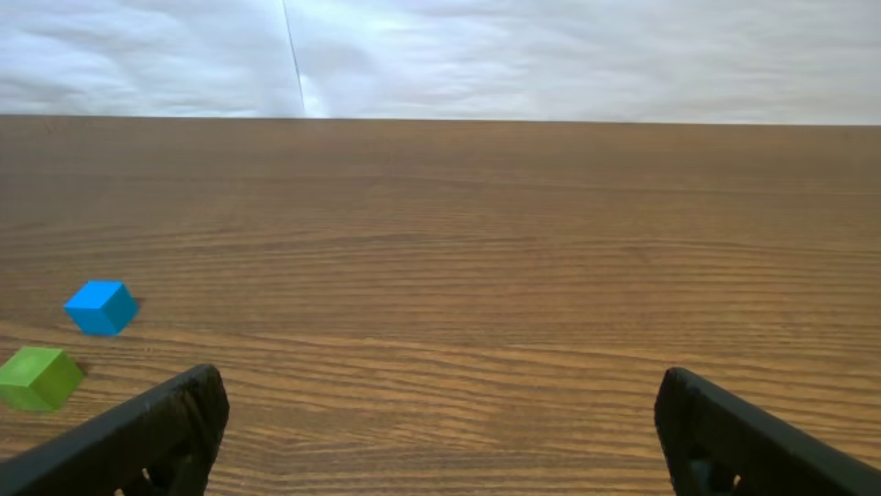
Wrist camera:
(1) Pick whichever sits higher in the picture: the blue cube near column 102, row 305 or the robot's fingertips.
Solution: the blue cube near column 102, row 305
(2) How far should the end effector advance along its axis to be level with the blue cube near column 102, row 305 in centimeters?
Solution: 17.0
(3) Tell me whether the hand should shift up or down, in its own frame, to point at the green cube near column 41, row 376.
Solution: down
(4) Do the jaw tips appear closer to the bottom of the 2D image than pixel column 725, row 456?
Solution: no
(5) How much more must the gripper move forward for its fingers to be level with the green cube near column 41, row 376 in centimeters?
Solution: 11.1
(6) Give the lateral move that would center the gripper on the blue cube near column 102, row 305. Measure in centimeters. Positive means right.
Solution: -22.9
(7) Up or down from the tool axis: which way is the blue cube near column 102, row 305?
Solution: down
